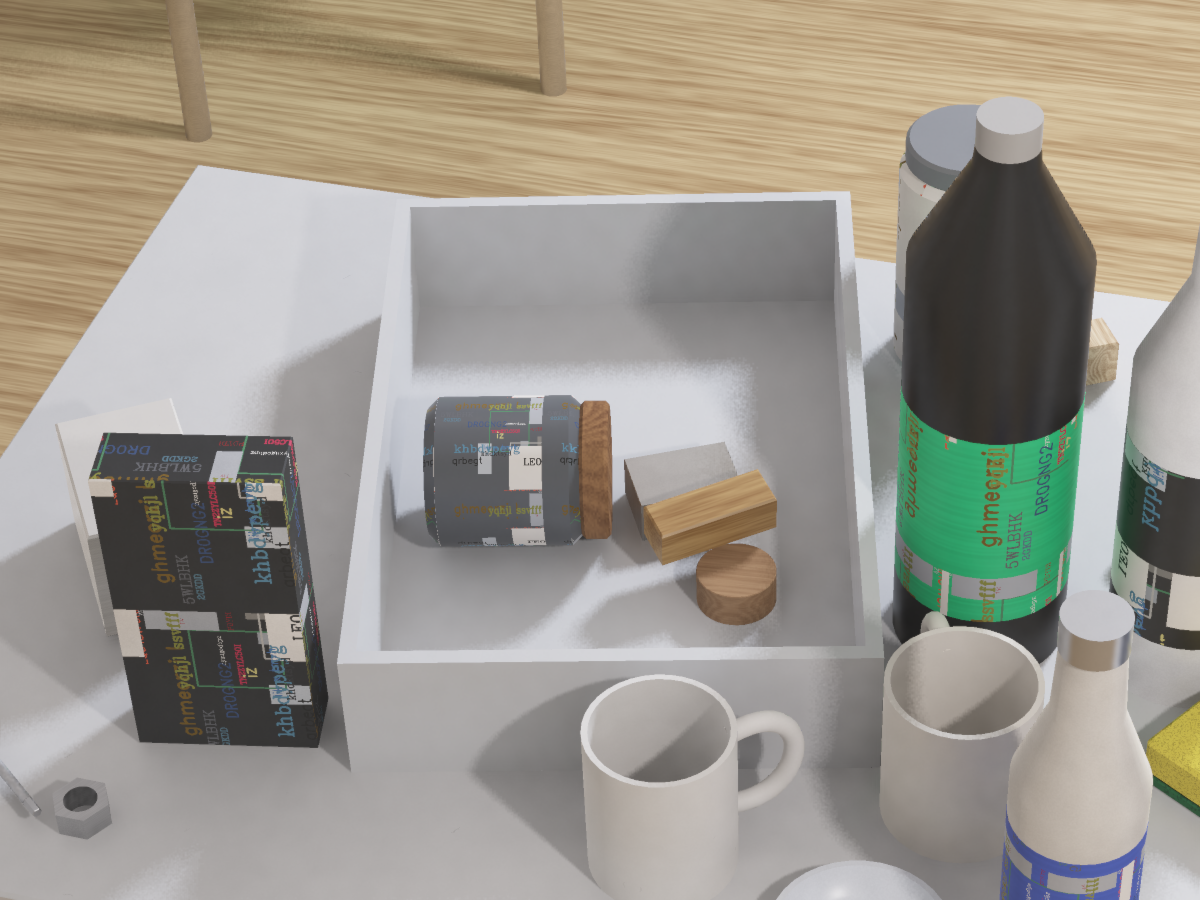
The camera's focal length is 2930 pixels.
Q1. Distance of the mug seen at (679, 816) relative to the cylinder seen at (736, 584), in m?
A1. 0.20 m

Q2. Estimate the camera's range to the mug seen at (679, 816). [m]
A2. 1.33 m

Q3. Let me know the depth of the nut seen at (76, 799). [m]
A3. 1.43 m

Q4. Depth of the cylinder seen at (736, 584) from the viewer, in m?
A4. 1.51 m

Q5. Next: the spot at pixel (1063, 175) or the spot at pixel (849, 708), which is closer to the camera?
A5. The spot at pixel (849, 708)

